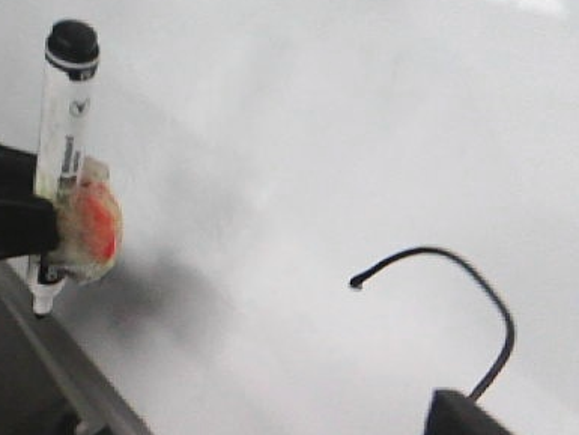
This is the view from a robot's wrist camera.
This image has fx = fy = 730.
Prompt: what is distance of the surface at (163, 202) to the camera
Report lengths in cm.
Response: 36.2 cm

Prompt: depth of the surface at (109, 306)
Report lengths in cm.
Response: 40.6 cm

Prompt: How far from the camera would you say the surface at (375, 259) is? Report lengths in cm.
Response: 26.9 cm

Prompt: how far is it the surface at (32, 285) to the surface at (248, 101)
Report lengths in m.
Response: 0.115 m

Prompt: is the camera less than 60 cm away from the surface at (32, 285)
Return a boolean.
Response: true

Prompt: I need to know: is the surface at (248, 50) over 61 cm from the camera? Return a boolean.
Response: false

